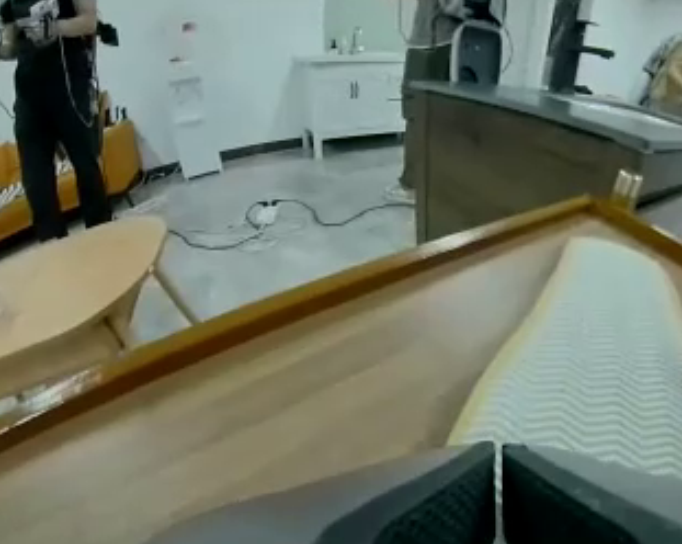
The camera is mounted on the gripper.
farther from camera: the dark counter at x=531, y=161 or point x=643, y=435?
dark counter at x=531, y=161

Tell me the distance from the viewpoint to point x=229, y=455. I need it in centimeters. Leave out the unit.
14.5

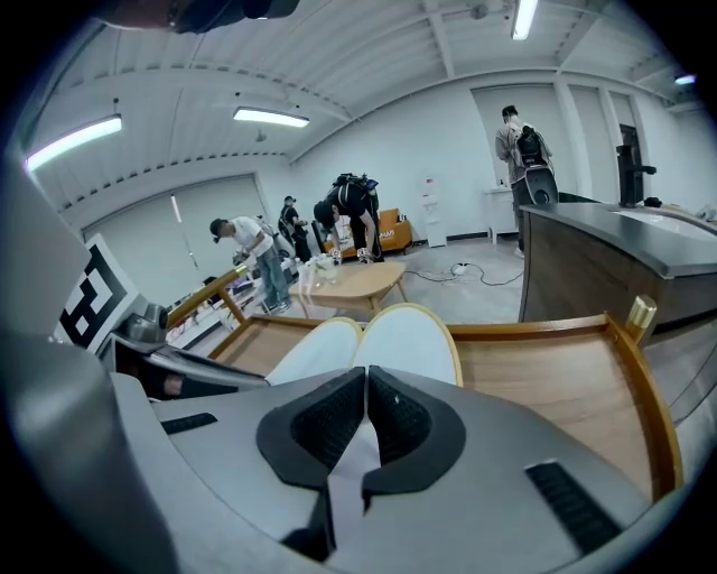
farther from camera: point x=279, y=145 or point x=336, y=286?
point x=279, y=145

Tell me the distance from the viewpoint to point x=240, y=205. I need it in centimeters. Leave out the unit.
283.0

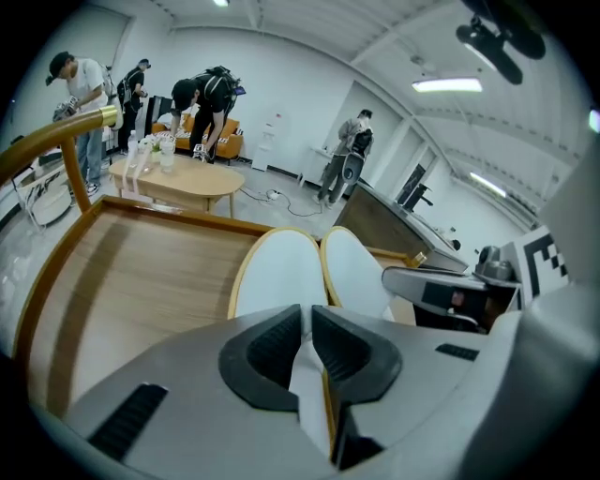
farther from camera: point x=396, y=188 or the low oval table at x=178, y=178?
point x=396, y=188

Tell me the distance from the viewpoint to point x=383, y=173. I need it in centimeters. Leave out the unit.
336.8

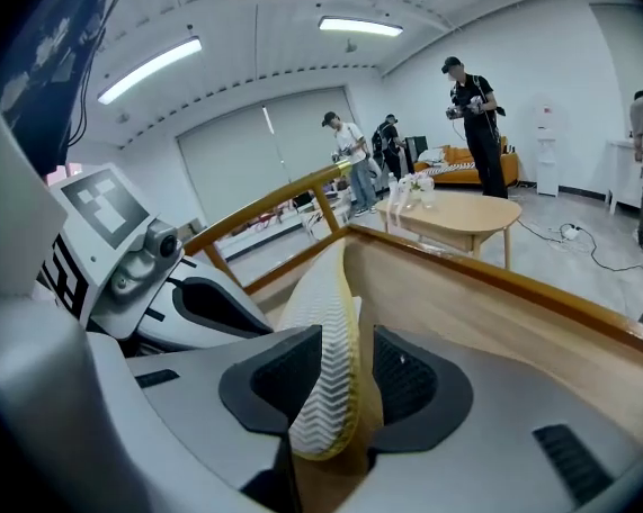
farther from camera: point x=247, y=177 or the round wooden table at x=462, y=216?
point x=247, y=177

Tell me the distance from the viewpoint to point x=314, y=156. I need it in centimeters. Leave out the unit.
315.0

